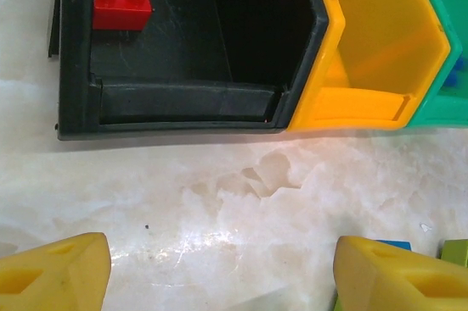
Question: Relative to the hand, does the red lego near x=121, y=8 fall on the left or right?
Answer: Left.

Question: Quick sanity check: is the orange-yellow container near x=369, y=82 closer than 0.12 metres to the end effector tips?
Answer: No.

Question: Up or down in my own frame, to aim at the black container near x=220, y=61?
Answer: Up.

Question: What's the vertical misalignment between the gripper heading and the red lego near x=121, y=8, seen in the wrist cam?
Answer: Up by 0.05 metres.

Question: How far must you still advance to be level with the black container near x=220, y=61?
Answer: About 0.15 metres.

Question: How far is the red lego near x=121, y=8 beyond where the jaws currently end, along the gripper axis?
Answer: About 0.12 metres.

